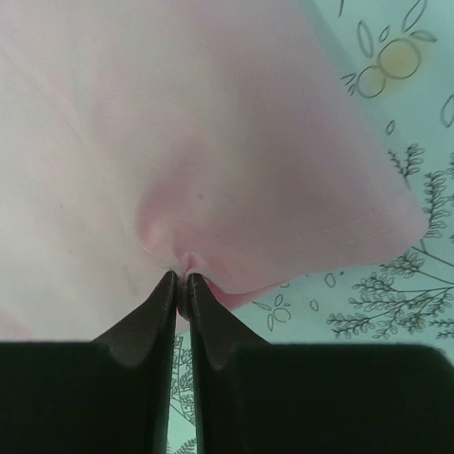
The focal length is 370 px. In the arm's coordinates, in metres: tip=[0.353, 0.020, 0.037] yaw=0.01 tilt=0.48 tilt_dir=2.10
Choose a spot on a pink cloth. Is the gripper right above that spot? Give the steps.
Pink cloth: at (81, 148)
Going straight down, the gripper lands at: (197, 248)
Offset right in the picture ≈ -0.053 m
Offset up in the picture ≈ 0.043 m
Picture right, in the arm's axes = (cos(yaw), sin(yaw)) = (cos(0.01), sin(0.01)) = (1.000, 0.010)
Picture up, in the arm's axes = (-sin(yaw), cos(yaw)) = (-0.010, 1.000)
Move = offset right × picture right + offset up × picture up = -0.053 × (1.000, 0.010) + 0.043 × (-0.010, 1.000) = (-0.053, 0.042) m
Target = tip + move = (0.353, 0.020) + (-0.053, 0.042) = (0.300, 0.062) m
Length of the move = √((-0.053)² + 0.042²) = 0.068 m
Lined up (within 0.02 m)? 0.068 ≥ 0.02, so no
